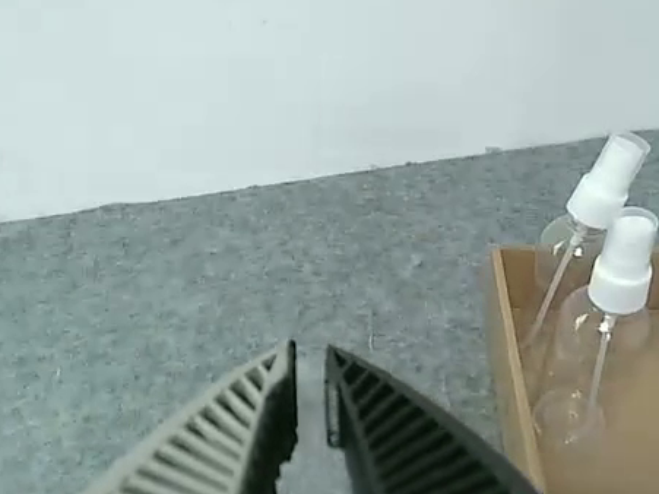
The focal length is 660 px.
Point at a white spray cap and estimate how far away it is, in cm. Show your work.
Pixel: (599, 195)
Edges: (581, 223), (638, 136)
Apparent size = √((638 − 581)² + (223 − 136)²) = 104 px
Actual size ≈ 4.5 cm
Depth = focal length × actual size / apparent size = 660 × 4.5 / 104 = 28.6 cm
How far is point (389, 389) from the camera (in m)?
0.114
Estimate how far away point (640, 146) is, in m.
0.292
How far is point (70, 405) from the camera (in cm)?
37.4
